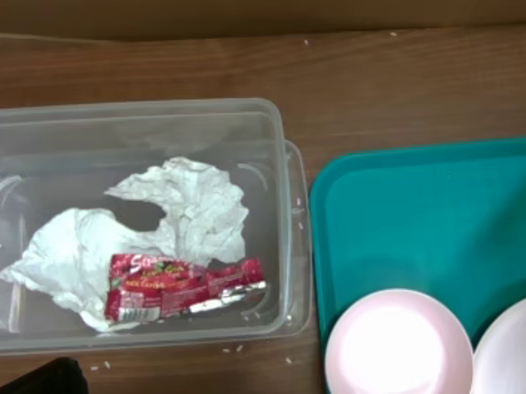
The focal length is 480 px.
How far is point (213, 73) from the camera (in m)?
0.510
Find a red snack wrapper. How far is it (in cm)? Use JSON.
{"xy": [162, 287], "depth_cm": 42.2}
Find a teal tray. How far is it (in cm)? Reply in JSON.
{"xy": [480, 222], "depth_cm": 46.6}
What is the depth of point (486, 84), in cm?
50.8
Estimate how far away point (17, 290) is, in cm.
44.6
